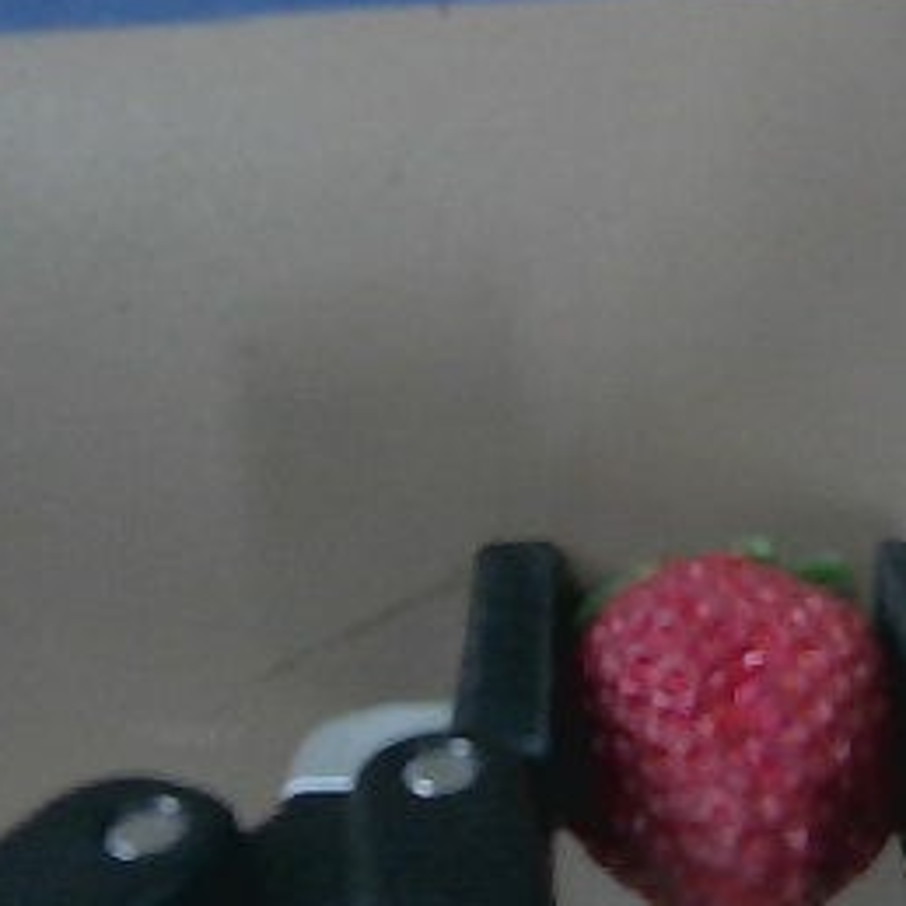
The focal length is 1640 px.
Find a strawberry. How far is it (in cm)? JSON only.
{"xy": [739, 795], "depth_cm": 13.1}
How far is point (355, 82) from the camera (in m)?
0.138
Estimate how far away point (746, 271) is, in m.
0.145
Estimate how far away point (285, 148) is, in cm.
13.9
